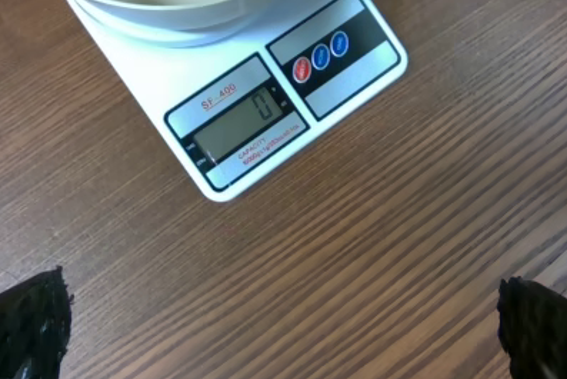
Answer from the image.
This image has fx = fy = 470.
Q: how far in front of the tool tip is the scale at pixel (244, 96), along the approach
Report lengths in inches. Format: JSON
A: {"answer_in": 7.2}
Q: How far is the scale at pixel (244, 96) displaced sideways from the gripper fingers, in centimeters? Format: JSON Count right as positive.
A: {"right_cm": -2.9}
